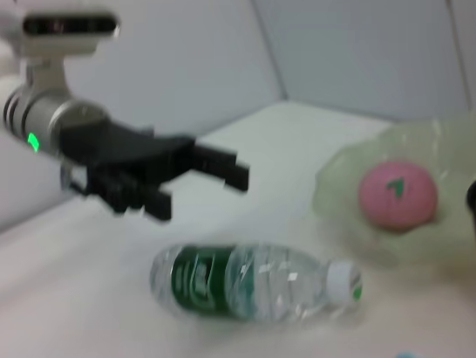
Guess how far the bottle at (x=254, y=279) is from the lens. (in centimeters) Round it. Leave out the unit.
41
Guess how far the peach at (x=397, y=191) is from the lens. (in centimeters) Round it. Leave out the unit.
45
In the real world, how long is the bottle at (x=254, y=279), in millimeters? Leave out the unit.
178
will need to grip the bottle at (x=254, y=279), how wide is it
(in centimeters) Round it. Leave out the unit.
6
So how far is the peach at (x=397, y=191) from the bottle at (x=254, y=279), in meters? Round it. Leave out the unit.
0.15
